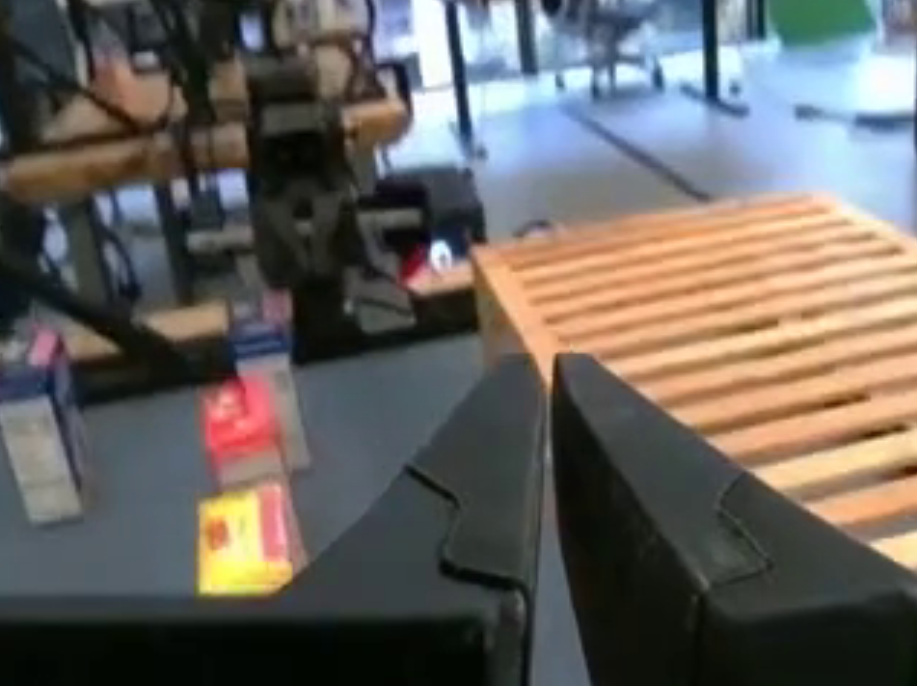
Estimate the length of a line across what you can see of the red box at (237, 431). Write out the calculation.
Actual size ~ 4.2 cm
Edge pixels: (203, 437), (277, 425)
Size in the image = sqrt((277 - 203)**2 + (437 - 425)**2) = 75 px
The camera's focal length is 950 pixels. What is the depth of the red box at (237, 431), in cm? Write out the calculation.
Distance = focal length * actual size / size in the image = 950 * 4.2 / 75 = 53.2 cm
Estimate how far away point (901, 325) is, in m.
0.465
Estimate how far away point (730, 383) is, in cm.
43.4
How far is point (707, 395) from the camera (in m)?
0.432
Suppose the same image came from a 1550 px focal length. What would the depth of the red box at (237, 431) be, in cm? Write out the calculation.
Distance = focal length * actual size / size in the image = 1550 * 4.2 / 75 = 86.8 cm
